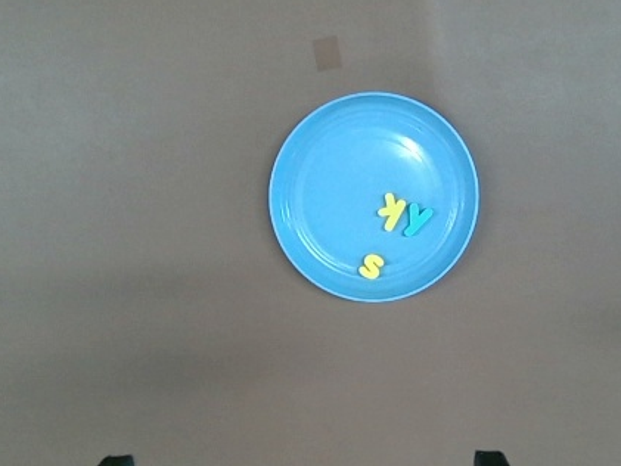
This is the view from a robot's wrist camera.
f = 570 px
Q: From where this photo was taken, how far away is the blue plate at (340, 183)? I need it in mm.
A: 555 millimeters from the camera.
Q: From this vantage point, how far off is the spot at (527, 440)? I need it in mm.
A: Roughly 580 millimeters.
Q: If you stretched a string from the spot at (136, 61) straight to the blue plate at (340, 183), how long would it be? I need it in mm.
A: approx 228 millimeters
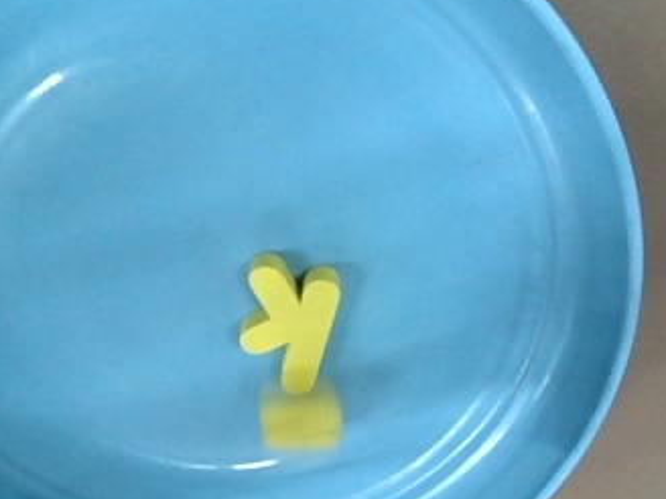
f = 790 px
Q: From where this photo was taken, how far away is the blue plate at (9, 181)? I need it in mm.
A: 177 millimeters from the camera.
Q: From this vantage point, how far off is the spot at (74, 262)? I need it in mm.
A: Roughly 185 millimeters.
Q: If you stretched a string from the blue plate at (9, 181) straight to the spot at (380, 21), how long would it be? I need it in mm.
A: approx 89 millimeters
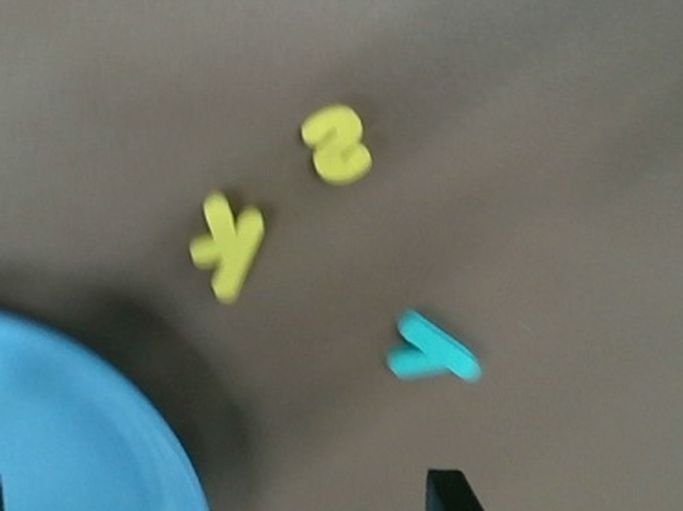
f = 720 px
Q: From where this photo was taken, how far away is the spot at (674, 265)? I need it in mm.
A: 279 millimeters from the camera.
Q: From this vantage point, how far off is the spot at (396, 32)? I need it in mm.
A: Roughly 239 millimeters.
Q: If you stretched a string from the spot at (396, 32) straight to the spot at (238, 243), how long would it be? I need it in mm.
A: approx 91 millimeters
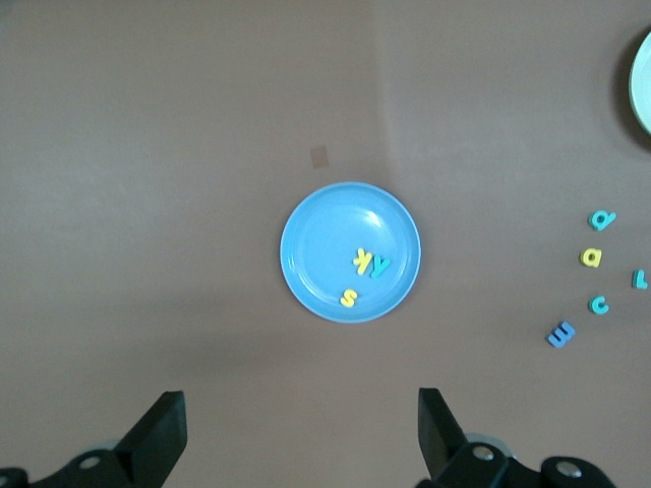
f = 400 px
Q: From where this photo was taken, how far away is the blue plate at (326, 233)? I need it in mm.
A: 570 millimeters from the camera.
Q: From this vantage point, how far off is the spot at (564, 54)? I need it in mm.
A: Roughly 552 millimeters.
Q: If you stretched a string from the blue plate at (326, 233) straight to the spot at (564, 54), how long would it be? I need it in mm.
A: approx 421 millimeters
